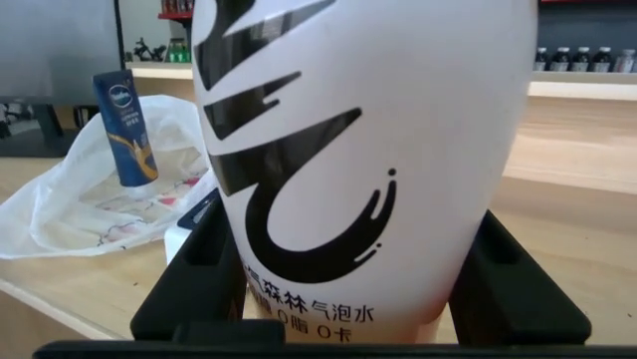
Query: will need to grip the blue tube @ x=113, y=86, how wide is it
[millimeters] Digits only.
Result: 59
